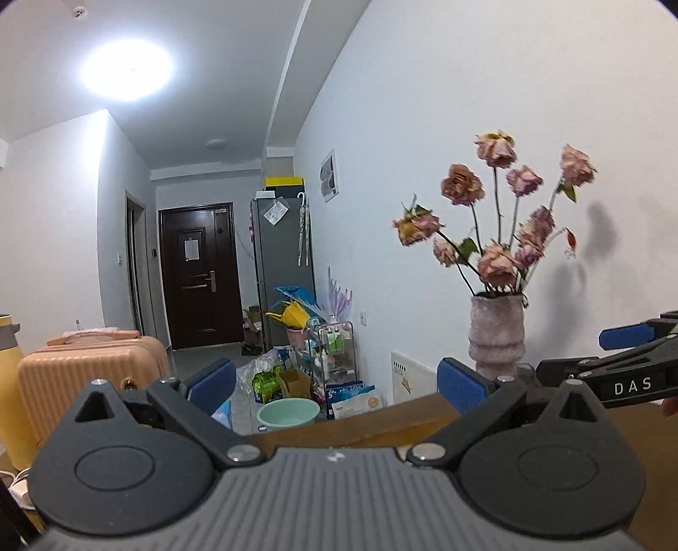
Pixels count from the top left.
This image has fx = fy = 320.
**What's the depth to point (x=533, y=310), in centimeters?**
73.4 cm

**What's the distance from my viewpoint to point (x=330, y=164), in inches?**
88.2 in

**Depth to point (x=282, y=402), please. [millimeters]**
2058 mm

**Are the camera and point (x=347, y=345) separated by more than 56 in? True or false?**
true

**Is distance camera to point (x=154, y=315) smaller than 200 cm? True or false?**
false

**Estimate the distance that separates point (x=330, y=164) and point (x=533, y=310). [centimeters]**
187.8 cm

